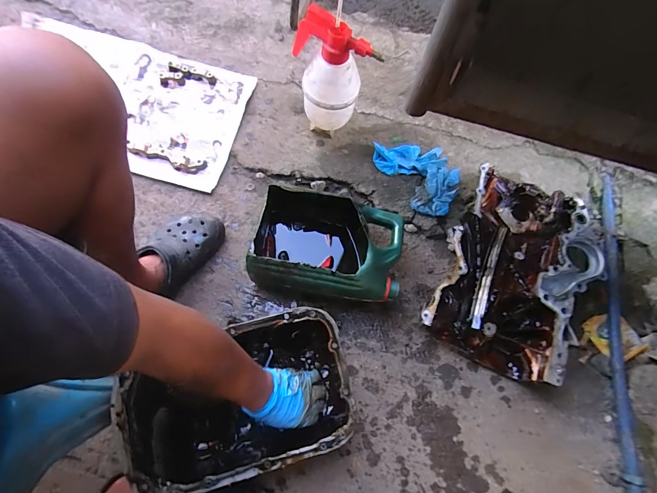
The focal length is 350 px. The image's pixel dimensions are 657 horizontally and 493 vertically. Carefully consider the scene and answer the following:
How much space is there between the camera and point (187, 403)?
0.53 meters

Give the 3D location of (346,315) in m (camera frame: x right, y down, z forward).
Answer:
(0.035, 0.138, 0.691)

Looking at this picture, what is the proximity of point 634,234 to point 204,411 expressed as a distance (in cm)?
94.3

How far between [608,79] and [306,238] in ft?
2.39

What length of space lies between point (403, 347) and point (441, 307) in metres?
0.11

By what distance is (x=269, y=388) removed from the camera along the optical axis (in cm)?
50.8

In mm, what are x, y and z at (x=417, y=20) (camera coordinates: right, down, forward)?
(237, -600, 920)

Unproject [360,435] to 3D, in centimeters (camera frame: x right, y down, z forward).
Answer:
(5.7, 33.4, 61.4)

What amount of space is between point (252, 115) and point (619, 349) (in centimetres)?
91.2

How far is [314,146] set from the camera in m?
0.79

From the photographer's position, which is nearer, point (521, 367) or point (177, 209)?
point (521, 367)

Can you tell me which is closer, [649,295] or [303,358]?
[303,358]

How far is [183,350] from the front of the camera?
1.029 feet

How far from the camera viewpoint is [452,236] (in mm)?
686

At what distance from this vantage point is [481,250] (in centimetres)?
66.1

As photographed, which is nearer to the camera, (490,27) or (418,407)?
(490,27)

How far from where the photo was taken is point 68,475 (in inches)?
21.75

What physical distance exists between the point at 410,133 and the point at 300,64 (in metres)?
0.32

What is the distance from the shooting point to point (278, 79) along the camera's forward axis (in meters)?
0.84

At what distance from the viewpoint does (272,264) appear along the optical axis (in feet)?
1.91

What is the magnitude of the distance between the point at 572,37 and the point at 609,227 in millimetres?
477

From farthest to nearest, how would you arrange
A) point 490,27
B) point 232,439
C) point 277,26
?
point 277,26 → point 232,439 → point 490,27

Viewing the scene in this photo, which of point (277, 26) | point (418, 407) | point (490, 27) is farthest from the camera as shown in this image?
point (277, 26)
